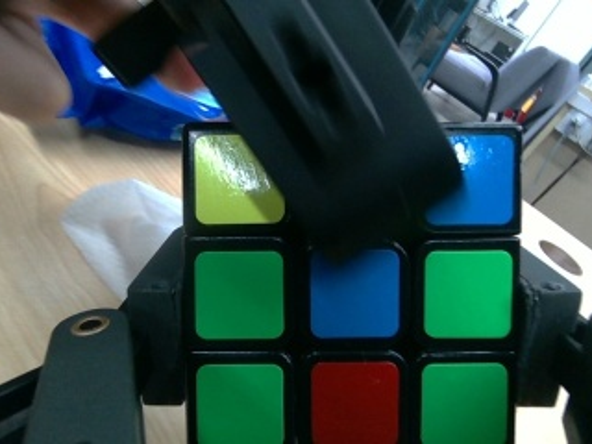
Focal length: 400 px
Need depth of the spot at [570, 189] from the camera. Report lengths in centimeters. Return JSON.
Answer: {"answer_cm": 137.3}
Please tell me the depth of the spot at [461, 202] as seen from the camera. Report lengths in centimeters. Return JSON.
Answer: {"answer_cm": 6.9}
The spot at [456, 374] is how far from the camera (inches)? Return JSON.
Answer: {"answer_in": 2.8}
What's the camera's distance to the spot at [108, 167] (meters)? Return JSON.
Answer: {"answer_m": 0.232}
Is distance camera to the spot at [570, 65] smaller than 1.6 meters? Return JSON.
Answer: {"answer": false}
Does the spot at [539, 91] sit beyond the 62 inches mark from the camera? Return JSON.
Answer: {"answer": true}
